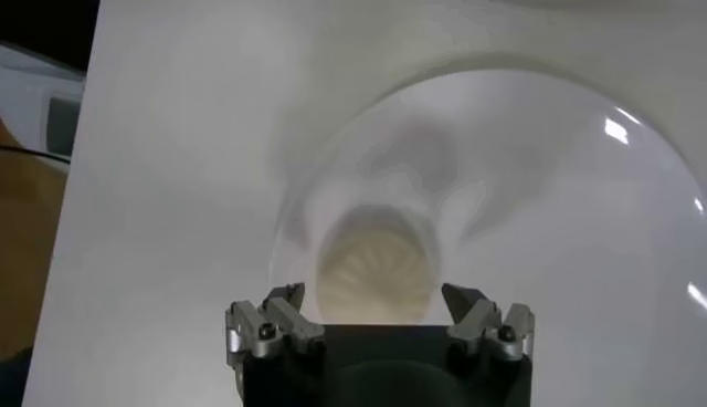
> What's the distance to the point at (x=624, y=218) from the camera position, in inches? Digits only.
10.4
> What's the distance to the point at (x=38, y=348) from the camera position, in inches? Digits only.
11.0
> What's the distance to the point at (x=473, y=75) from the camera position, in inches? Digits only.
9.9
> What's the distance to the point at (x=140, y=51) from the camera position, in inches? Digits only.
11.1
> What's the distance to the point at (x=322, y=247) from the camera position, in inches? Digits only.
10.3
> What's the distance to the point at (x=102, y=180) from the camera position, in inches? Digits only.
11.0
